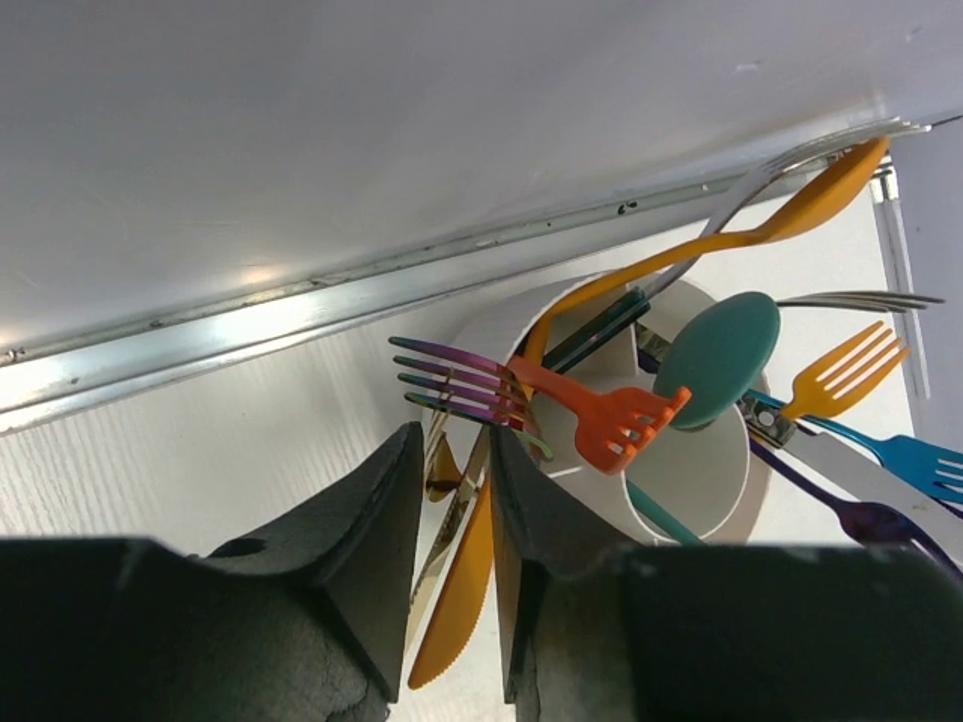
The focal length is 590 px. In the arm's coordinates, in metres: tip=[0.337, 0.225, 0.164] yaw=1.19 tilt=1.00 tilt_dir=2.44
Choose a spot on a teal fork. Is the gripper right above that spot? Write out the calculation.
Teal fork: at (927, 467)
Going straight down, the gripper lands at: (338, 412)
Error right in the image ≈ 0.217 m
Error up in the image ≈ -0.021 m
Image right, in the arm's axes = (cos(yaw), sin(yaw)) = (cos(1.19), sin(1.19)) = (0.372, 0.928)
Image up, in the arm's axes = (-sin(yaw), cos(yaw)) = (-0.928, 0.372)
Move = error right · image right + error up · image up = 0.217 · (0.372, 0.928) + (-0.021) · (-0.928, 0.372) = (0.100, 0.194) m
New position = tip + move = (0.337, 0.225) + (0.100, 0.194) = (0.437, 0.419) m
Distance to move = √(0.100² + 0.194²) = 0.218 m
Lined up (within 0.02 m)? 0.218 ≥ 0.02, so no
